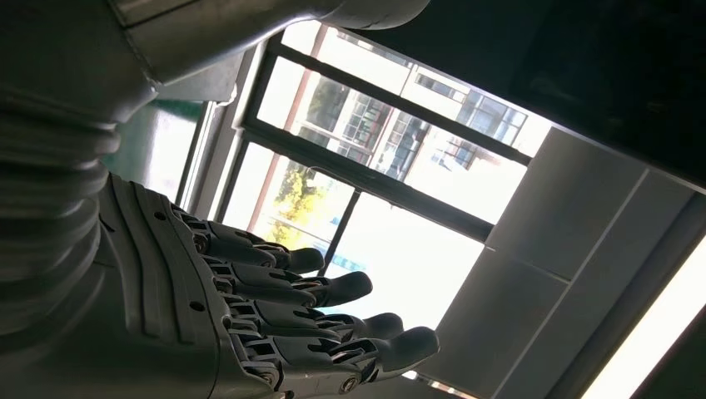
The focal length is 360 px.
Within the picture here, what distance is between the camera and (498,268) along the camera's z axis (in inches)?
107.86

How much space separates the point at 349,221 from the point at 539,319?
1693 mm

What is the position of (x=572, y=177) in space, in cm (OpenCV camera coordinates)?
(155.3, -18.7, 252.4)

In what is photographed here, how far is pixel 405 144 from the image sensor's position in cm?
288.1

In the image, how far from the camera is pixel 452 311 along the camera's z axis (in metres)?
2.859

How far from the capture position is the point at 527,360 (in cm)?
278.8

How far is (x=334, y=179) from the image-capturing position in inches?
116.93

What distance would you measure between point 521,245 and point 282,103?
216.2cm

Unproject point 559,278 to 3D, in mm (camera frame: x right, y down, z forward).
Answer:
(1561, 563, 2701)

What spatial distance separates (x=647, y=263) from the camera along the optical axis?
8.285 ft

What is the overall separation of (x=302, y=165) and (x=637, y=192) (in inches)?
96.25

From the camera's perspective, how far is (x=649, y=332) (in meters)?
1.621

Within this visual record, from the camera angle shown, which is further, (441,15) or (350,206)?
(350,206)

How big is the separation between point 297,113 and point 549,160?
1.924 m

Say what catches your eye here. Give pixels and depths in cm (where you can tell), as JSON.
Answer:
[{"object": "bright window", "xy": [375, 174]}, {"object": "pale panel", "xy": [583, 248], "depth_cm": 263.3}]

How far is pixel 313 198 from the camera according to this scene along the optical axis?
3.028 metres

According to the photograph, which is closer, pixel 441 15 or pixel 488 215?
pixel 441 15
